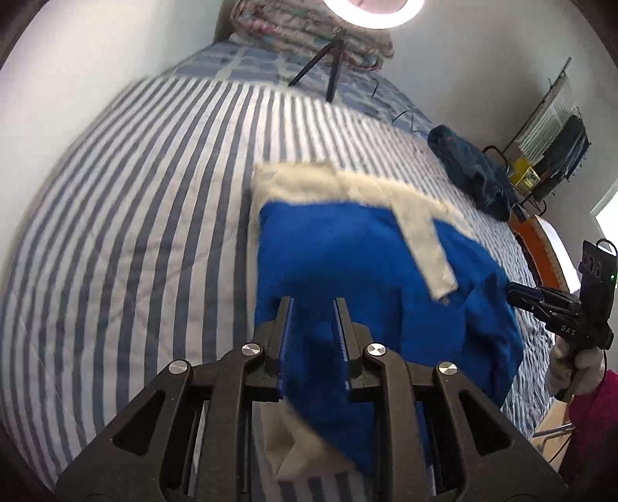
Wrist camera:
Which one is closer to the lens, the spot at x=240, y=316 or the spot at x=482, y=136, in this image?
the spot at x=240, y=316
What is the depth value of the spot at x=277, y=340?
~8.2 cm
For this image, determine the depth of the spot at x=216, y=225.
~20.3 cm
